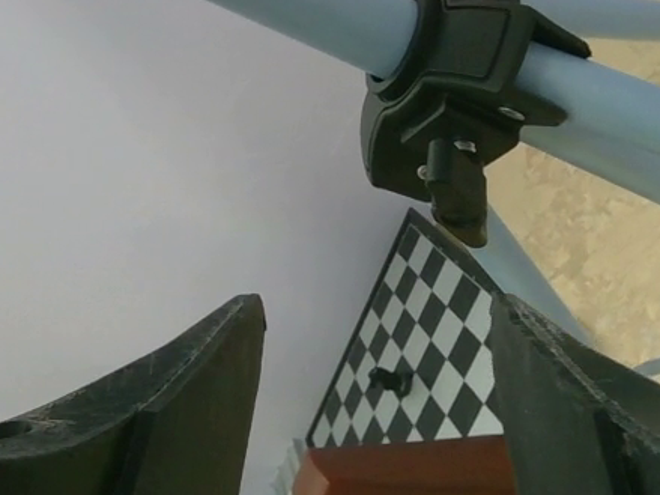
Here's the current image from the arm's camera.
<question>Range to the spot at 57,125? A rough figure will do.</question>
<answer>630mm</answer>
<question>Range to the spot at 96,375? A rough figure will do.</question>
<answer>749mm</answer>
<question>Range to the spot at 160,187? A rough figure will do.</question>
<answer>675mm</answer>
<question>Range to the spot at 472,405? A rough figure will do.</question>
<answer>530mm</answer>
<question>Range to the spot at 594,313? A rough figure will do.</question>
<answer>463mm</answer>
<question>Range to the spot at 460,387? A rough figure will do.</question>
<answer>551mm</answer>
